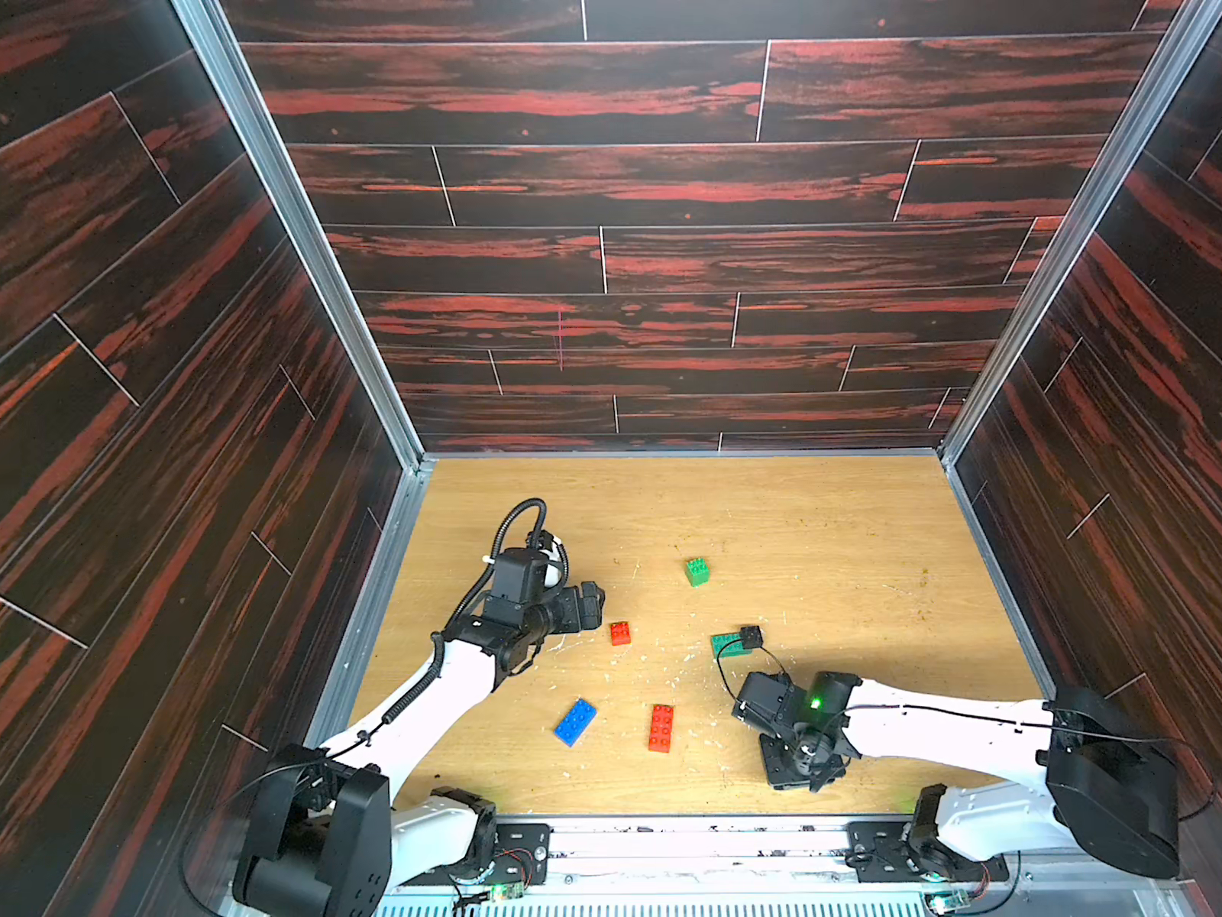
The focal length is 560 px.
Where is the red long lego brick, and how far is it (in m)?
(661, 720), 0.856 m
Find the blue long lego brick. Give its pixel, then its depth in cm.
(578, 718), 84.8 cm
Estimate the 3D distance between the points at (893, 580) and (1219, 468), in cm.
46.9
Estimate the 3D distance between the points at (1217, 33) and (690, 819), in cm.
119.7
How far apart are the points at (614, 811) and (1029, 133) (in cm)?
111.0
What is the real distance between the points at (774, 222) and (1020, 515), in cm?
68.3
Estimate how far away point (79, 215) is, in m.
0.54
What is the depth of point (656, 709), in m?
0.86
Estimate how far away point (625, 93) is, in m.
0.73
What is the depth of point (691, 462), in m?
1.22
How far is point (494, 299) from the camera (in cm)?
96.2
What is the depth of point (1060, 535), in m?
0.92
